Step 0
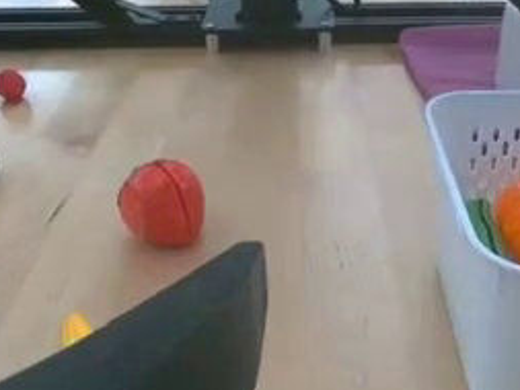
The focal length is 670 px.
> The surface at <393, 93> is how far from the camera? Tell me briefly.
Estimated at 55.4 cm.
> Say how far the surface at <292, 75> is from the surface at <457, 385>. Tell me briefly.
Around 37.6 cm, point to point.
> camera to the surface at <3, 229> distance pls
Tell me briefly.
I'd say 41.7 cm.
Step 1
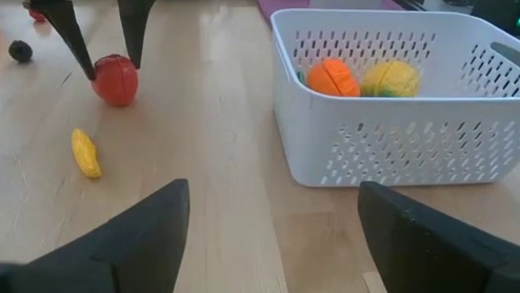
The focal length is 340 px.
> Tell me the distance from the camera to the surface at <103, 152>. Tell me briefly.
The surface at <103, 152> sits about 28.0 cm away.
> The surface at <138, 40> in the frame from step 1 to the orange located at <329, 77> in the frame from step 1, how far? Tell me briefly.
roughly 18.7 cm
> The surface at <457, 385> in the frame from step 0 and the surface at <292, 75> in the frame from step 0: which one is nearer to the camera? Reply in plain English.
Looks like the surface at <457, 385> in the frame from step 0.
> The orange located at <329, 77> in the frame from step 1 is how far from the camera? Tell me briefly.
It's about 30.7 cm away.
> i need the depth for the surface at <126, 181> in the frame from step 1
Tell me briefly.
25.7 cm.
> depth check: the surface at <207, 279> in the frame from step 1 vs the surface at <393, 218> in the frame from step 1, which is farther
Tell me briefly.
It's the surface at <207, 279> in the frame from step 1.
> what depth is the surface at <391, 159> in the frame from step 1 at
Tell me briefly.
The depth is 24.6 cm.
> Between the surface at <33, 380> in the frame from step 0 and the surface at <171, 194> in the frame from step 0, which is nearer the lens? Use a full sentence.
The nearer one is the surface at <33, 380> in the frame from step 0.
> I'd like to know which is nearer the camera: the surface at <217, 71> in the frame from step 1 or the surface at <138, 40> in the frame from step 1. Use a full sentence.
The surface at <138, 40> in the frame from step 1 is nearer the lens.
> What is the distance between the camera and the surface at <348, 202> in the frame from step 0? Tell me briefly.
Close to 41.4 cm.
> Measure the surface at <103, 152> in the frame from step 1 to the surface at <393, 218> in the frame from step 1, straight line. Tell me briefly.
Approximately 25.4 cm.
